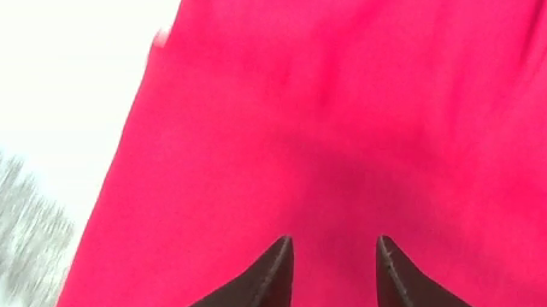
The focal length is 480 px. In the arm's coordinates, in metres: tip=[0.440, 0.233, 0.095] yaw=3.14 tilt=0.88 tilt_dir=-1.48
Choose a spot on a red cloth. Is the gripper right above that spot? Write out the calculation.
Red cloth: pixel (453, 72)
Where the gripper would land: (352, 227)
Error right in the picture ≈ 0.045 m
Error up in the picture ≈ 0.069 m
Picture right, in the arm's axes = (cos(yaw), sin(yaw)) = (cos(3.14), sin(3.14)) = (-1.000, 0.002)
Picture up, in the arm's axes = (-sin(yaw), cos(yaw)) = (-0.002, -1.000)
Move = error right · picture right + error up · picture up = 0.045 · (-1.000, 0.002) + 0.069 · (-0.002, -1.000) = (-0.045, -0.069) m
Goal = tip + move = (0.440, 0.233) + (-0.045, -0.069) = (0.395, 0.164) m
Length of the move = √((-0.045)² + (-0.069)²) = 0.082 m
Lined up (within 0.02 m)? 0.082 ≥ 0.02, so no
